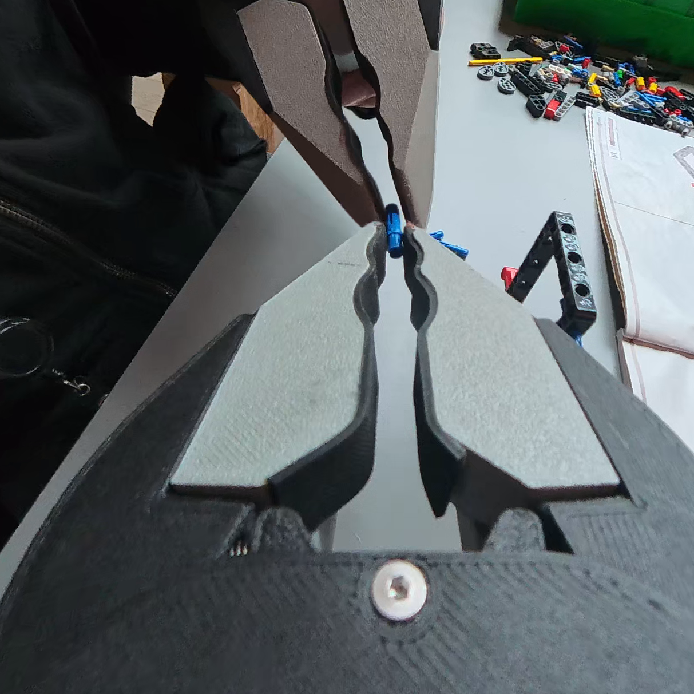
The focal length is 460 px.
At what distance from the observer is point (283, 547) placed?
0.205 feet

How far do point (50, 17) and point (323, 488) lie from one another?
32.1cm

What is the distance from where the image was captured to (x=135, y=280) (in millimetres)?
294

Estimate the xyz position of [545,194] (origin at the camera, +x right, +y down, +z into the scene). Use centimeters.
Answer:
(14.9, -11.4, 31.7)

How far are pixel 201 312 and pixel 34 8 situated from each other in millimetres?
188

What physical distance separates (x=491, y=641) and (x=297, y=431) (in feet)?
0.12

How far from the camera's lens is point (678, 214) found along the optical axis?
31.3cm

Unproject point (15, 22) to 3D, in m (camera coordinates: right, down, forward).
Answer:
(-0.167, -0.166, 0.230)

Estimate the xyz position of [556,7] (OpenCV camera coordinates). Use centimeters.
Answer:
(23.5, -38.0, 44.0)

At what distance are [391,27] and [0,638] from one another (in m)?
0.17

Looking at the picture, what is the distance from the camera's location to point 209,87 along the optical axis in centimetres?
32.1

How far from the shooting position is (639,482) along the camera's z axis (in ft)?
0.21

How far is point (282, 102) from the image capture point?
152mm

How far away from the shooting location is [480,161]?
1.089 feet

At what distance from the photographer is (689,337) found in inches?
9.73

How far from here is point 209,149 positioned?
1.061 feet

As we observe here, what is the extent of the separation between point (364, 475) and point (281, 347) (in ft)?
0.09
